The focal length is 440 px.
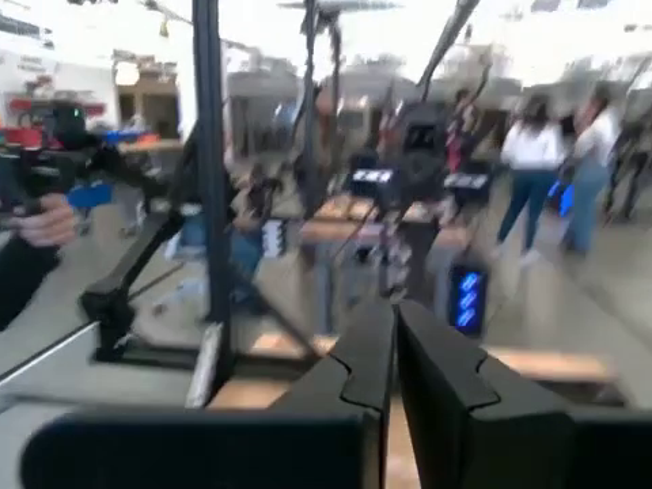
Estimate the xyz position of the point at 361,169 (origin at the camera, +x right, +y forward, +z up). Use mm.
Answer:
(52, 618, 106)

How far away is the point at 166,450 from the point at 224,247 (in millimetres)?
779

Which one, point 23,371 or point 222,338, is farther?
point 23,371

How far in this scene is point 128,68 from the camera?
4.297m

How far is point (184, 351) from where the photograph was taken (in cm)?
92.7

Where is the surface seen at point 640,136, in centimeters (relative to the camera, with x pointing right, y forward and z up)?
(346.1, 459.0, 118.9)

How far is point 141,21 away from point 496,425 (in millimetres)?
5017

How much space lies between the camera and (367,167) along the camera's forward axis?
616 mm

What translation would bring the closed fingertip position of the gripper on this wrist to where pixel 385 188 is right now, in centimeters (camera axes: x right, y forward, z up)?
(6.5, 49.9, 9.6)

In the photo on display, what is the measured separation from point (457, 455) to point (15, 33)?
504.4cm

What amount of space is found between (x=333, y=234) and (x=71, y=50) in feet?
11.632

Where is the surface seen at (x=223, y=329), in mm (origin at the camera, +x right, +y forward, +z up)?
(-190, 841, -159)

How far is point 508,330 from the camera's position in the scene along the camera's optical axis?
2.962m

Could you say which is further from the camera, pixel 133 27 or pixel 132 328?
pixel 133 27

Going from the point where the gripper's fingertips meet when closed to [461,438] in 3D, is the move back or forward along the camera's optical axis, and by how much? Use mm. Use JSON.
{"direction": "back", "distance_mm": 45}

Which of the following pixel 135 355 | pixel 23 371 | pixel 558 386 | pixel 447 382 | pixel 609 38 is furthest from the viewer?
pixel 609 38

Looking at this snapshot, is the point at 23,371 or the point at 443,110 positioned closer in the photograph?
the point at 443,110

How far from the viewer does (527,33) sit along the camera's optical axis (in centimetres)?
409.2

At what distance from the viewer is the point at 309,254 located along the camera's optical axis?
7.406 ft

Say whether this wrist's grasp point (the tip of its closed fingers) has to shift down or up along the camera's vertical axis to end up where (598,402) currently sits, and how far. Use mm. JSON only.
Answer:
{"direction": "down", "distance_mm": 260}

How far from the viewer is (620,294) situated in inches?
138.13

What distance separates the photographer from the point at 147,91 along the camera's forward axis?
435.9 cm

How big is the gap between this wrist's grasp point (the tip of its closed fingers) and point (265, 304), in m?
0.728

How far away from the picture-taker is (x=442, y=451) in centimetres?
7.3

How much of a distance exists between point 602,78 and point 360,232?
3856 millimetres

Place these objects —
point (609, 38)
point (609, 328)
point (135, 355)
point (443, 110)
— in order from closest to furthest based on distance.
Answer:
1. point (443, 110)
2. point (135, 355)
3. point (609, 328)
4. point (609, 38)

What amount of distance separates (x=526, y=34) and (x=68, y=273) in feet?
15.356
